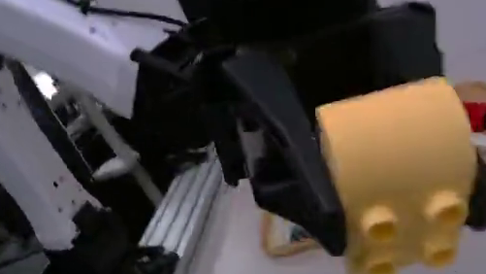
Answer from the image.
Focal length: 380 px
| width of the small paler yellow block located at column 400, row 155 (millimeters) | 32 |
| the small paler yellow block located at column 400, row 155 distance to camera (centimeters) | 8.7 |
